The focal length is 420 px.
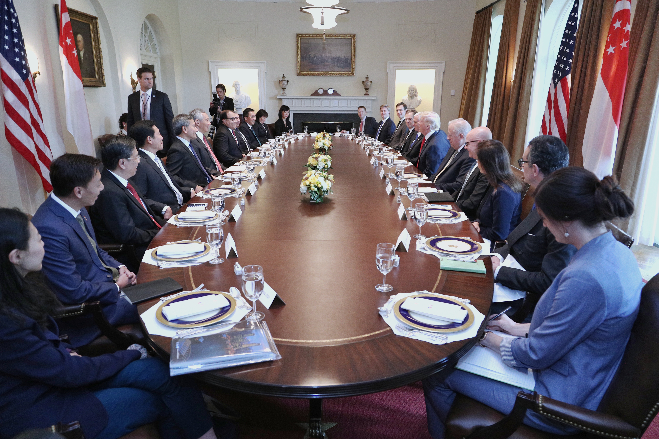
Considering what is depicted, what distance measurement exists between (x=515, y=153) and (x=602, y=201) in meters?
6.29

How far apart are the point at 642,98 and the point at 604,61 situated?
641 mm

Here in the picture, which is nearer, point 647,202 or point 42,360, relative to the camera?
point 42,360

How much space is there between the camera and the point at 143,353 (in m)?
1.67

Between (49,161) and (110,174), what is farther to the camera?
(49,161)

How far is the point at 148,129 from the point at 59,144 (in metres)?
2.87

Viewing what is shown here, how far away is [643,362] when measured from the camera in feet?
3.78

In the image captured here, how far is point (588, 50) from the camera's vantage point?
519 cm

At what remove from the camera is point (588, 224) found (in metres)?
1.34

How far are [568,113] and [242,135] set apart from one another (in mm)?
4619

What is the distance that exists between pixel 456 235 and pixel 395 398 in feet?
2.88

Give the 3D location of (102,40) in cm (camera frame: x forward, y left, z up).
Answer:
(655, 352, 278)

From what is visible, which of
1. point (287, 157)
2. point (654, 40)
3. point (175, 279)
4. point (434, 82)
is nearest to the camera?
point (175, 279)

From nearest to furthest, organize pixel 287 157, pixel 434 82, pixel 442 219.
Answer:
pixel 442 219
pixel 287 157
pixel 434 82

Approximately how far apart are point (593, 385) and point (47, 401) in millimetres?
1576

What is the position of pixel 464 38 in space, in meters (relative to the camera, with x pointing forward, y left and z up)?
(9.97, -3.18, 4.27)

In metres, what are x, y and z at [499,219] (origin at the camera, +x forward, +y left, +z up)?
(2.62, -1.06, 0.00)

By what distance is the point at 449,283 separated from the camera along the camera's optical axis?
1.66m

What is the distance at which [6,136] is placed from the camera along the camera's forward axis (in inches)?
161

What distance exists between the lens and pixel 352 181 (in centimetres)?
361

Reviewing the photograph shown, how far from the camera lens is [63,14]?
501 centimetres

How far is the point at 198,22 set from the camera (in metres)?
10.0

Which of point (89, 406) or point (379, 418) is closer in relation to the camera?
point (89, 406)
